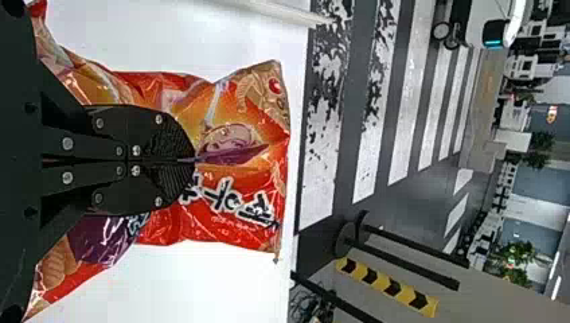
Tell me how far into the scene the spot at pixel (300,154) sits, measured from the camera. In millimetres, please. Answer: 1801 millimetres
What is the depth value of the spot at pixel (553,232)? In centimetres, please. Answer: 1039.0 centimetres
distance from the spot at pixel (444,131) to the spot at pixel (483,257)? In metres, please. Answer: 5.391 metres
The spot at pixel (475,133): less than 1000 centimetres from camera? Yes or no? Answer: yes
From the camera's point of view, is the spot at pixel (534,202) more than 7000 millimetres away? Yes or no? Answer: yes
